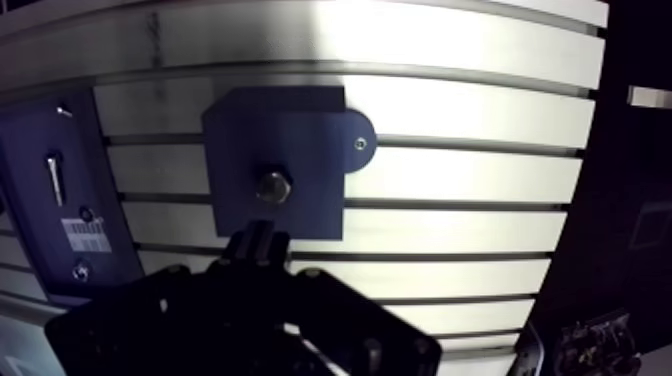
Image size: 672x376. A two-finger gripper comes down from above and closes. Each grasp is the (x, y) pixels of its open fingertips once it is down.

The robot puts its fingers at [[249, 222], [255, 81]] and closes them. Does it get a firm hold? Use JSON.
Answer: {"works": true}

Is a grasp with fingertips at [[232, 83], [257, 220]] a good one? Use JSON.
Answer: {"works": true}

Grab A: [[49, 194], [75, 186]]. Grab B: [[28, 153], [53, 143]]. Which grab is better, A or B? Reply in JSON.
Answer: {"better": "A", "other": "slips"}

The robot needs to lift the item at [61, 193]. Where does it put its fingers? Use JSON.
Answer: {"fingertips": [[46, 176], [71, 180]]}

